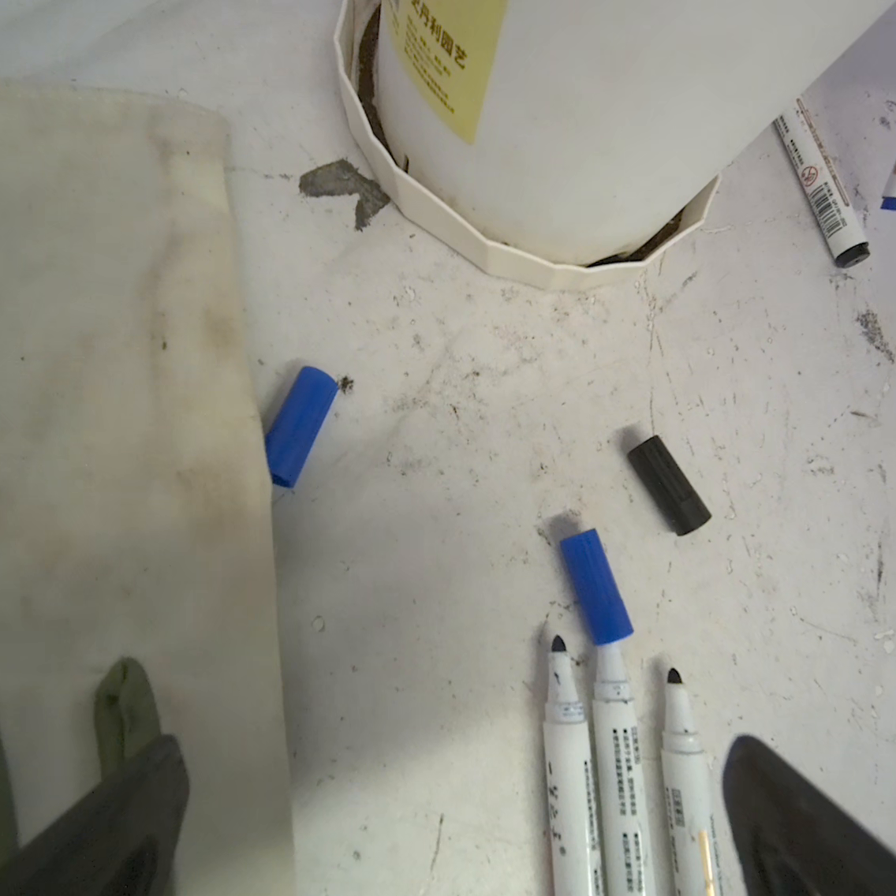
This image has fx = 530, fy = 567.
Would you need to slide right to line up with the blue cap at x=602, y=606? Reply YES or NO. YES.
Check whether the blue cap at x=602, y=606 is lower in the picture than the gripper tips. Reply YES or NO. NO.
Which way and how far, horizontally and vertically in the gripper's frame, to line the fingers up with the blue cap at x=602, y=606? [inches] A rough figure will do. Right 2 in / down 1 in.
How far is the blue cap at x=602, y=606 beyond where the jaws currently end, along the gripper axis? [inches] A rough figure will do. About 3 in.
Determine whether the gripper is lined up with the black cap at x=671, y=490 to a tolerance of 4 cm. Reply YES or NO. NO.
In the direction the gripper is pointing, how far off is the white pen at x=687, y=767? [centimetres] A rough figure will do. About 5 cm.
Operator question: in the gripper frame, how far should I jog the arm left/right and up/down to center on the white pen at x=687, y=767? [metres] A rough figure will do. Right 0.07 m / down 0.07 m.
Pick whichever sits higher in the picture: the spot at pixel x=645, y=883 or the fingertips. The fingertips.
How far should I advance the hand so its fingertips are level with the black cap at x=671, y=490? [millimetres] About 104 mm.
